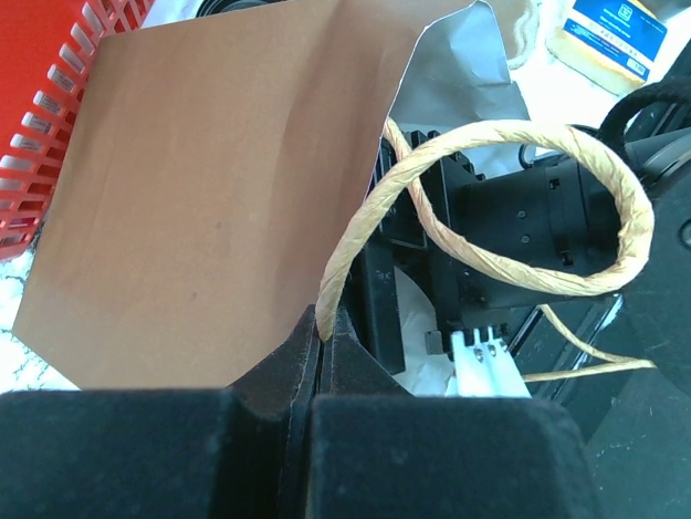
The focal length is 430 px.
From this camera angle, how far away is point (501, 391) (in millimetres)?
182

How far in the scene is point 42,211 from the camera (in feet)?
1.13

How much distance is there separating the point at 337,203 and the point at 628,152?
0.10 m

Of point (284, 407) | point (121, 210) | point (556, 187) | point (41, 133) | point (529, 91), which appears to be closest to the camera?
point (284, 407)

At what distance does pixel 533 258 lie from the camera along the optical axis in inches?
6.34

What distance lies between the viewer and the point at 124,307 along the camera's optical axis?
22.2 centimetres

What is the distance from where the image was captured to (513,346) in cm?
43.9

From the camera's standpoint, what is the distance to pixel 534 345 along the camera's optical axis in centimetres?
44.2

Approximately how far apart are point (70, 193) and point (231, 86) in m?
0.15

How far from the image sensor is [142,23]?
0.36 metres

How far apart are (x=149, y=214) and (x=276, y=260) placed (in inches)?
3.71

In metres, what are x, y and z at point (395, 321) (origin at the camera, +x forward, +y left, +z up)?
(0.166, -0.019, -0.024)

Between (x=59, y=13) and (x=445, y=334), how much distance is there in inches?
10.79

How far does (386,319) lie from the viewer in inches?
6.38

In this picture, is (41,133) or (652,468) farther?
(652,468)

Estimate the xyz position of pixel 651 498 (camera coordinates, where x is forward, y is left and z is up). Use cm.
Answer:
(46.4, -33.3, -25.9)

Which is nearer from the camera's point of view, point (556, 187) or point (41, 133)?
point (556, 187)

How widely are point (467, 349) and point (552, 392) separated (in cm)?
33.6

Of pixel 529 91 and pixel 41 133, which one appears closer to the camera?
pixel 41 133

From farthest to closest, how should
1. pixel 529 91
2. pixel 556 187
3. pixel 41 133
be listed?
1. pixel 529 91
2. pixel 41 133
3. pixel 556 187

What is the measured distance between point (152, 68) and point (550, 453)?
28.6 centimetres

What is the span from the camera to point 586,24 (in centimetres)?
40.9

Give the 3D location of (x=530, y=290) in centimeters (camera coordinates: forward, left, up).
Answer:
(16.7, -7.2, -1.2)
